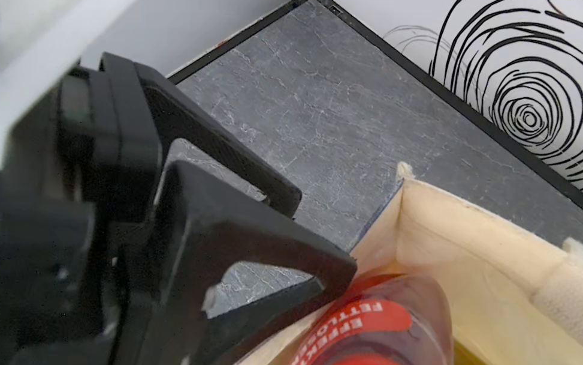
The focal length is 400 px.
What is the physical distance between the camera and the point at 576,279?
156 mm

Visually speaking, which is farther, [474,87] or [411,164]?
[474,87]

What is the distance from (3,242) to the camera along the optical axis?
74 mm

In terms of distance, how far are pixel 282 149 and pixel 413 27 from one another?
262 mm

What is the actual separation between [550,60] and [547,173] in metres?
0.137

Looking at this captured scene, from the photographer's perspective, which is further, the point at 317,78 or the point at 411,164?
the point at 317,78

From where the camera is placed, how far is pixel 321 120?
0.547 meters

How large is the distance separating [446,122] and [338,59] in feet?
0.603

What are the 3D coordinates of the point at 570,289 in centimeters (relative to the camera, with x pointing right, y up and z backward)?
(12.4, -4.4, -15.9)

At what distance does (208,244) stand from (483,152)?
1.597ft

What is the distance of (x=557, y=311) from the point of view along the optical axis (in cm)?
16.5

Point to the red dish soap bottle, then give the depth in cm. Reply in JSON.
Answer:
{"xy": [377, 331], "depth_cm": 10.3}

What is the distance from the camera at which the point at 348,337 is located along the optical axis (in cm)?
10.2

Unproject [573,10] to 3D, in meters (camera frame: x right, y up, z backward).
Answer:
(0.299, 0.171, -0.386)

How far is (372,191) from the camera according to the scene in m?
0.488

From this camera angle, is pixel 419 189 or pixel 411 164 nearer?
pixel 419 189

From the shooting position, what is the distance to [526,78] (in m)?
0.470

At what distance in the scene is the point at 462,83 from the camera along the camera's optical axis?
1.818 ft
